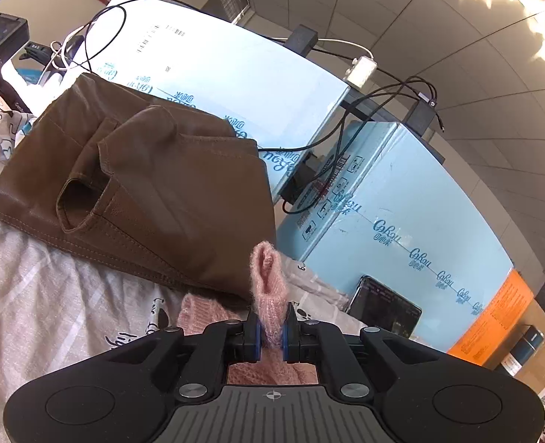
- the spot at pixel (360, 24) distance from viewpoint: 242.2 cm
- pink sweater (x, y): (268, 280)
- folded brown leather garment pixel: (137, 195)
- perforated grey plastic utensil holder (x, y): perforated grey plastic utensil holder not found
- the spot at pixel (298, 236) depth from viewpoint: 43.1 cm
